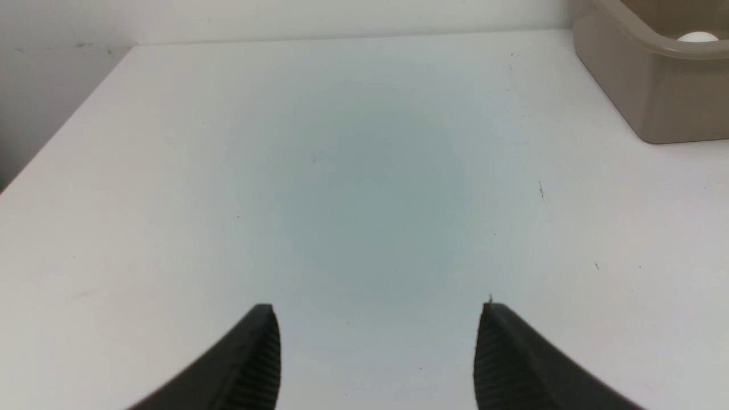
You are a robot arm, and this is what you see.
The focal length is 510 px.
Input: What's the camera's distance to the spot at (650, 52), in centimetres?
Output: Approx. 32.5 cm.
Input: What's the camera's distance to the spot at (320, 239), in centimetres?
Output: Approx. 32.4 cm.
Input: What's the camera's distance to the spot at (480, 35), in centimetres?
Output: Approx. 53.9 cm.
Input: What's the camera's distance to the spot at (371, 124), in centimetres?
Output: Approx. 42.1 cm.
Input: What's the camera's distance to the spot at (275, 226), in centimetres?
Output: Approx. 33.4 cm.
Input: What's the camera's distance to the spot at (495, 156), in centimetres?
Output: Approx. 38.2 cm.
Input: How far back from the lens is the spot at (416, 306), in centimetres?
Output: Approx. 28.2 cm.
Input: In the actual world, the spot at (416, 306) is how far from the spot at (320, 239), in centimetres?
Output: Approx. 7.8 cm.
